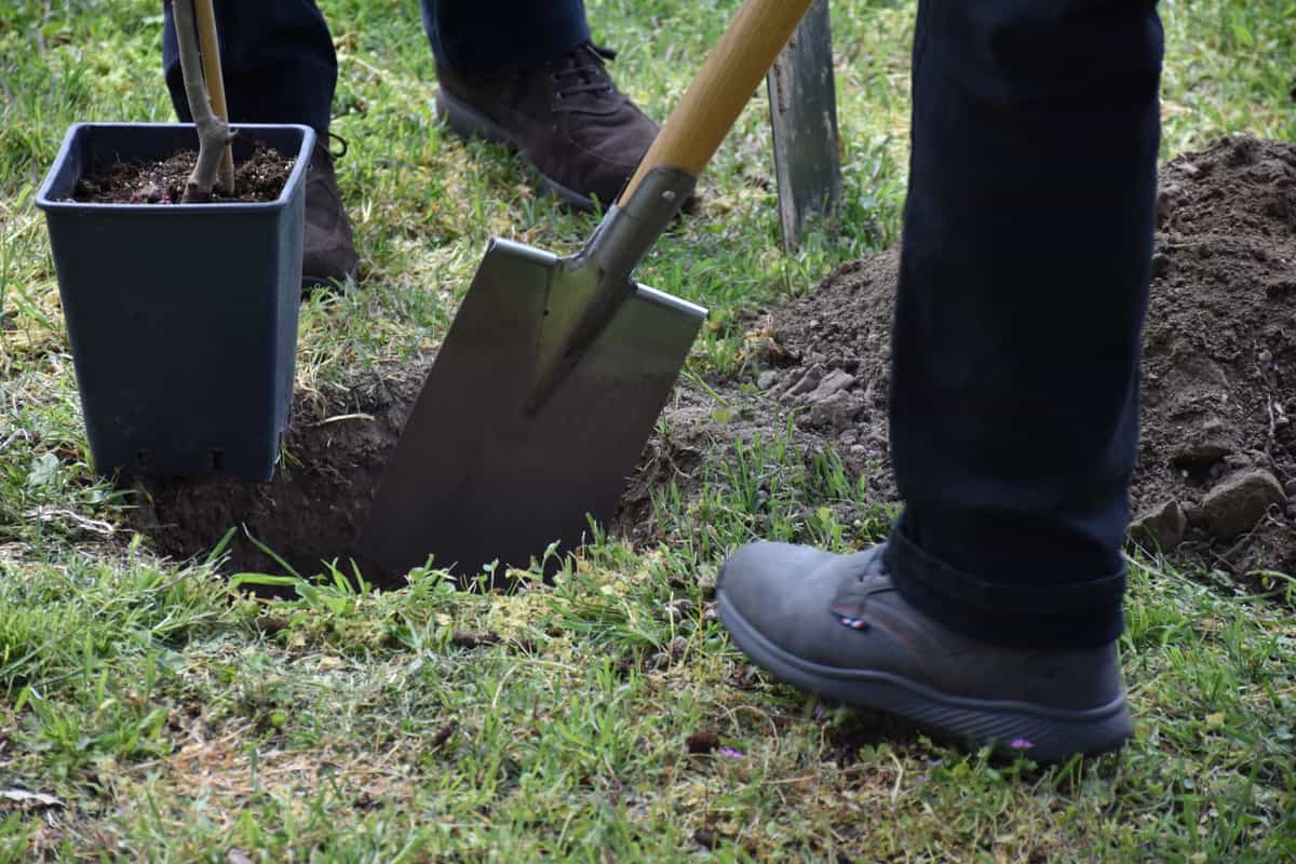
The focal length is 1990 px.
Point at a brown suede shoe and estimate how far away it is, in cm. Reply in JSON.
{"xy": [556, 122], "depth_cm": 206.4}
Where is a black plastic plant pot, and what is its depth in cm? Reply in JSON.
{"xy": [179, 307], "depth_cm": 146.0}
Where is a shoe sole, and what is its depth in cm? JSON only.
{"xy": [942, 707], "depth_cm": 127.8}
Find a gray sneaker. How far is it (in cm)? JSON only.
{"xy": [915, 656], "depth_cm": 127.3}
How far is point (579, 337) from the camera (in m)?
1.508
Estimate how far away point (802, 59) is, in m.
1.898
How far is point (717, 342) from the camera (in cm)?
174.6
